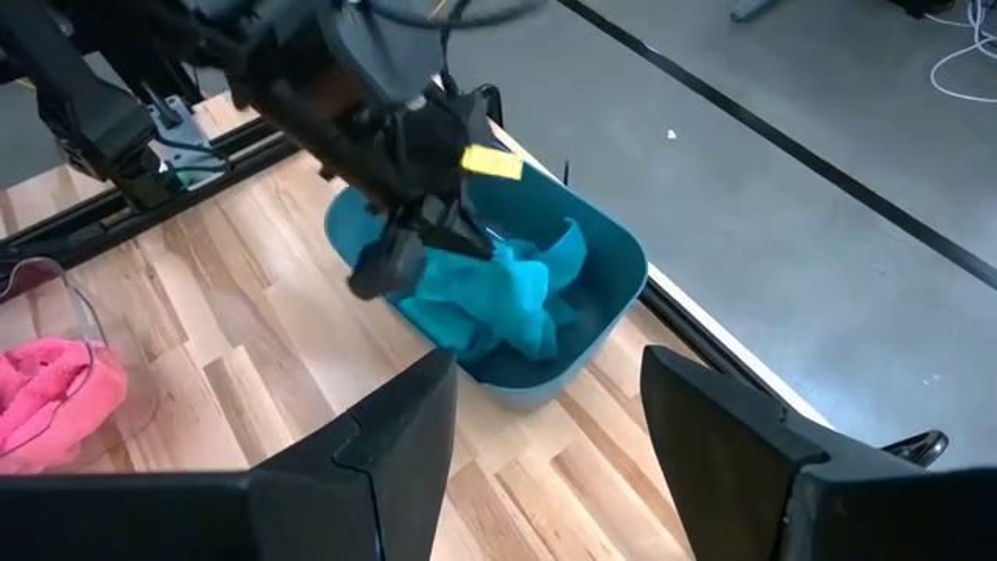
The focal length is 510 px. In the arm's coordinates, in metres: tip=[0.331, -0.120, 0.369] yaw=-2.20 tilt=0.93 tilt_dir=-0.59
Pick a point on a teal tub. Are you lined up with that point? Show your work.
Teal tub: at (527, 204)
Where the gripper would land, going straight down: (544, 545)
Gap right in the picture ≈ -0.008 m
Gap up in the picture ≈ 0.306 m
Picture right, in the arm's axes = (cos(yaw), sin(yaw)) = (cos(-2.20), sin(-2.20)) = (-0.589, -0.808)
Picture up, in the arm's axes = (-sin(yaw), cos(yaw)) = (0.808, -0.589)
Move = gap right × picture right + gap up × picture up = -0.008 × (-0.589, -0.808) + 0.306 × (0.808, -0.589) = (0.252, -0.174) m
New position = tip + move = (0.331, -0.120) + (0.252, -0.174) = (0.583, -0.294) m
Distance to move = √(0.252² + (-0.174)²) = 0.306 m
Lined up (within 0.02 m)? 0.306 ≥ 0.02, so no
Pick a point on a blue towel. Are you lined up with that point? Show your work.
Blue towel: at (483, 303)
Where the gripper would land, going straight down: (544, 545)
Gap right in the picture ≈ -0.051 m
Gap up in the picture ≈ 0.192 m
Picture right, in the arm's axes = (cos(yaw), sin(yaw)) = (cos(-2.20), sin(-2.20)) = (-0.589, -0.808)
Picture up, in the arm's axes = (-sin(yaw), cos(yaw)) = (0.808, -0.589)
Move = gap right × picture right + gap up × picture up = -0.051 × (-0.589, -0.808) + 0.192 × (0.808, -0.589) = (0.185, -0.072) m
New position = tip + move = (0.331, -0.120) + (0.185, -0.072) = (0.516, -0.192) m
Distance to move = √(0.185² + (-0.072)²) = 0.199 m
Lined up (within 0.02 m)? 0.199 ≥ 0.02, so no
